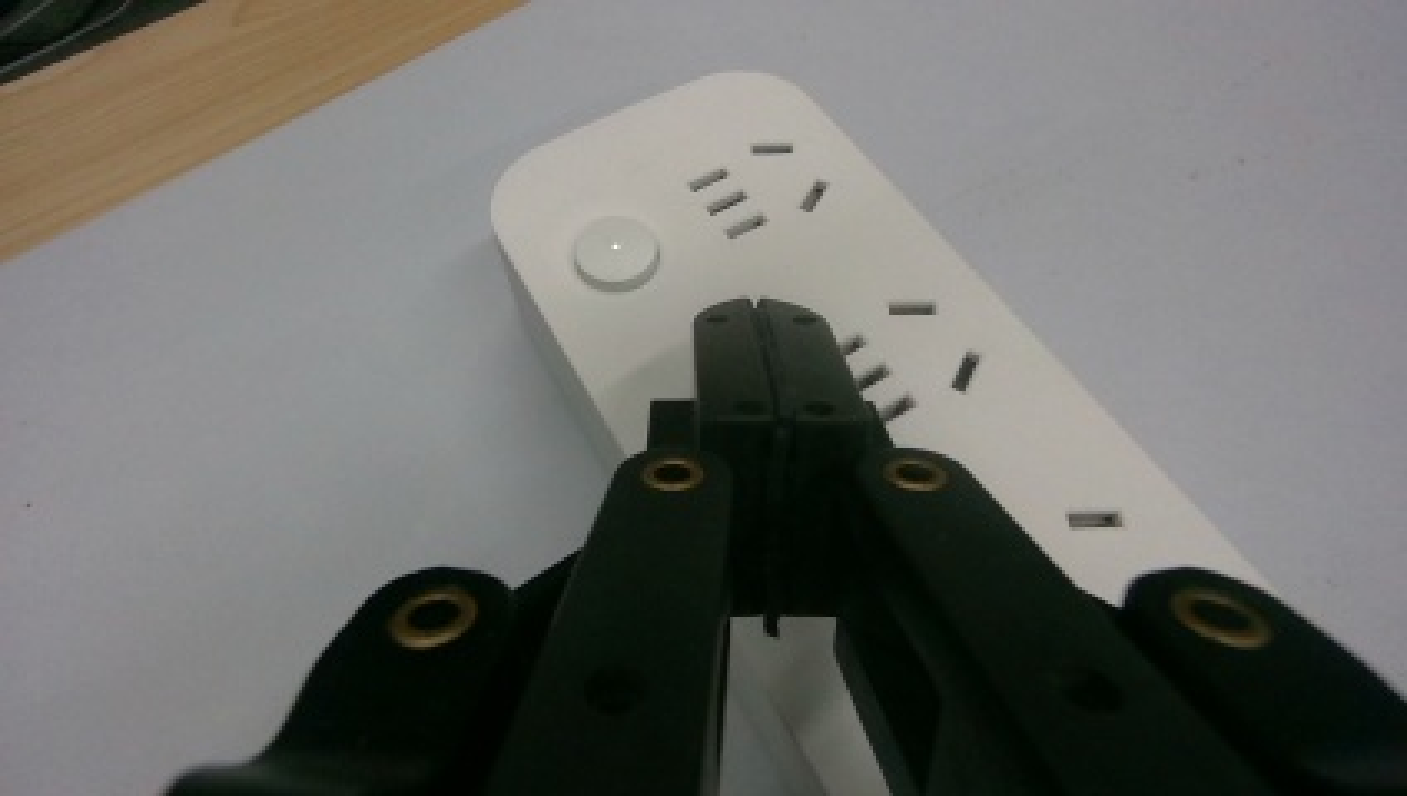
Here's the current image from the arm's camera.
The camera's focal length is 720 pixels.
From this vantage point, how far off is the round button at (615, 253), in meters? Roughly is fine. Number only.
0.12
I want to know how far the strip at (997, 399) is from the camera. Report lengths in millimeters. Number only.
113
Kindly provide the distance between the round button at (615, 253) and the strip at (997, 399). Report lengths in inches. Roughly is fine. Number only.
3
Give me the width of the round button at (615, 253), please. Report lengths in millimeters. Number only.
15
